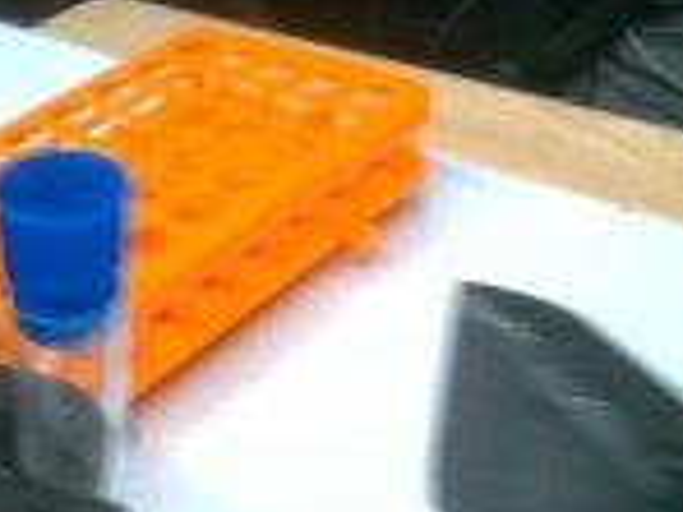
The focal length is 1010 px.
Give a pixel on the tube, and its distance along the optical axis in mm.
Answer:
(62,288), 106 mm

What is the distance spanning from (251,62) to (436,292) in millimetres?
124

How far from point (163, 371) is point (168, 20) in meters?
0.364

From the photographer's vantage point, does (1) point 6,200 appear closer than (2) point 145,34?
Yes

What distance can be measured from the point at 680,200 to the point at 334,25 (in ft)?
4.129

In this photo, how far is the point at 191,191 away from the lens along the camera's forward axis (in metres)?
0.329

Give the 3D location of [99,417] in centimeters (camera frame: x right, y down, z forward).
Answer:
(-3.0, 2.0, 12.3)

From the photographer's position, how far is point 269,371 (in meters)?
0.328

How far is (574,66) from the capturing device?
180.9 cm

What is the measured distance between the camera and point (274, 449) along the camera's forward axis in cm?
30.0

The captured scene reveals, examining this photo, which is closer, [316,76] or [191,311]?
[191,311]

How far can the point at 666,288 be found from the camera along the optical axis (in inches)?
14.13

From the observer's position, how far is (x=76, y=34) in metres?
0.608

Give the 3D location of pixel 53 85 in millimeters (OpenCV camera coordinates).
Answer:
(-150, -90, 513)

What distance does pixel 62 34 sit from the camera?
61.0cm

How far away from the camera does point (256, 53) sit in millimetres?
416

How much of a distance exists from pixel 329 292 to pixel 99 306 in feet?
0.829

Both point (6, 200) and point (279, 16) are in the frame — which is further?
point (279, 16)
